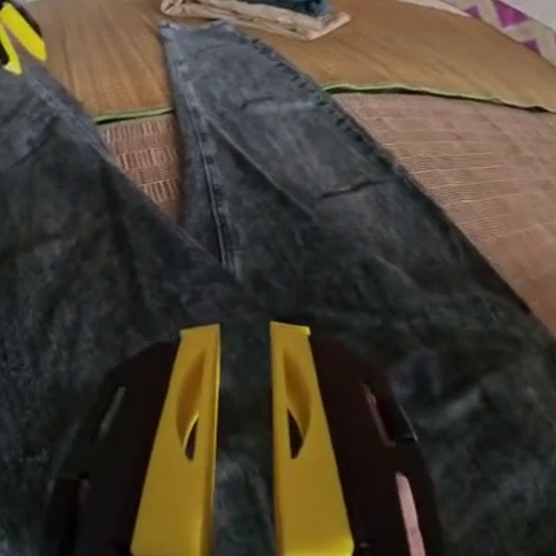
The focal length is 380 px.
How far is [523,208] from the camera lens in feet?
1.857

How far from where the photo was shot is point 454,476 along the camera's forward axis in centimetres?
26.5

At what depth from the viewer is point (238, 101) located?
58.0 centimetres

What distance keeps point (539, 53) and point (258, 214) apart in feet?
6.311

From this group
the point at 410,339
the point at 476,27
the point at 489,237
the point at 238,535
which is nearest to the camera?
the point at 238,535

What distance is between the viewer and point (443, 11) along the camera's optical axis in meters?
1.552

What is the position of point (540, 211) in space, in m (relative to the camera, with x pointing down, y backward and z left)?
(-0.127, -0.576, -0.451)

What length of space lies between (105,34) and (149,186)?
1.979 feet

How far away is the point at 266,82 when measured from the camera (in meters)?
0.633

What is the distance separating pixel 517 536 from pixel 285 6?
3.467 ft

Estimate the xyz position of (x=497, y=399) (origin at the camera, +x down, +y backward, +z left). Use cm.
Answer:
(10.6, -31.1, -20.6)

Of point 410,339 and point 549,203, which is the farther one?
point 549,203

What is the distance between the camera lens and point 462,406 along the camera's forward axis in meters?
0.304

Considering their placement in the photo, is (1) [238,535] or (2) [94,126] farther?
(2) [94,126]

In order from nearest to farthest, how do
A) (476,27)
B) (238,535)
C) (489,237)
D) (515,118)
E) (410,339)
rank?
(238,535) < (410,339) < (489,237) < (515,118) < (476,27)

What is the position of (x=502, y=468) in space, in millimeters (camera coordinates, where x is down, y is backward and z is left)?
(155, -270, -197)

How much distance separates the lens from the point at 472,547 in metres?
0.227

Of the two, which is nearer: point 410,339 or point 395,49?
point 410,339

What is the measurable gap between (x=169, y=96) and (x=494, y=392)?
60.6 centimetres

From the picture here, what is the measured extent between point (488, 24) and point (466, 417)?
7.138 ft

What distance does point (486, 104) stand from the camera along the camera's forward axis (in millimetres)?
817

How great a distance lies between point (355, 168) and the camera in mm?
521

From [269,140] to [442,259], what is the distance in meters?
0.281
